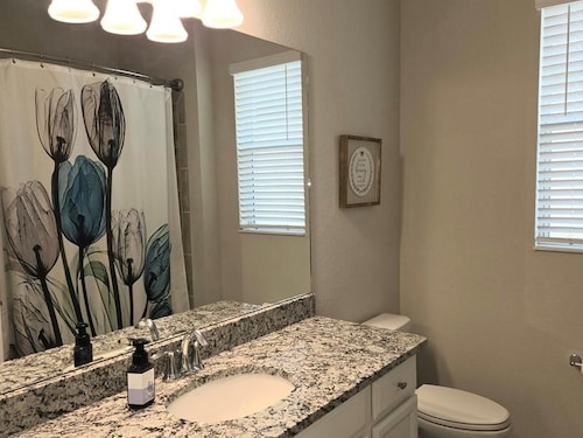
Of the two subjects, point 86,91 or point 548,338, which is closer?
point 86,91

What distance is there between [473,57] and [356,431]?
79.1 inches

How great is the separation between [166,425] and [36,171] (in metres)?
0.71

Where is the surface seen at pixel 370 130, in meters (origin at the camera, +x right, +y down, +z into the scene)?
(0.42, -0.47, 2.56)

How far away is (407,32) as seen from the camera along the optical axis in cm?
277

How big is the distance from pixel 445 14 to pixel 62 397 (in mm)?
2532

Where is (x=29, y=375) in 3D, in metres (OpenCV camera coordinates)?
(-0.65, 0.39, 1.23)

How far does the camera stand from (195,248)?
170 cm

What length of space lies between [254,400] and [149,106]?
0.97m

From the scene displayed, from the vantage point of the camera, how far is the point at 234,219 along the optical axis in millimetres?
1848

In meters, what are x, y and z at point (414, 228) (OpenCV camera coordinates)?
(0.72, 0.05, 2.83)

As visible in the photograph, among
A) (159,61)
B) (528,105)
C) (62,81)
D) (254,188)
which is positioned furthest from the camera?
(528,105)

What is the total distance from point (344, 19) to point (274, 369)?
5.48 feet

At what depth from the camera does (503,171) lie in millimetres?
2498

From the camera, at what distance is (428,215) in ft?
9.09

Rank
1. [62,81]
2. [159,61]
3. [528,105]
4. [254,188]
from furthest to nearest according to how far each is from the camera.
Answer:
[528,105], [254,188], [159,61], [62,81]

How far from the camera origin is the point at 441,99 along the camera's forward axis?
106 inches

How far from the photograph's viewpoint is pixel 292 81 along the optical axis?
2053 millimetres

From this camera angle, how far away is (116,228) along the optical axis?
4.76ft

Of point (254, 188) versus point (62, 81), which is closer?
point (62, 81)

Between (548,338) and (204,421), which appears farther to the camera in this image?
(548,338)

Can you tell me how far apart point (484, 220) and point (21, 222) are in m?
2.18

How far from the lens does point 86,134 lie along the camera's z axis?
1.37m
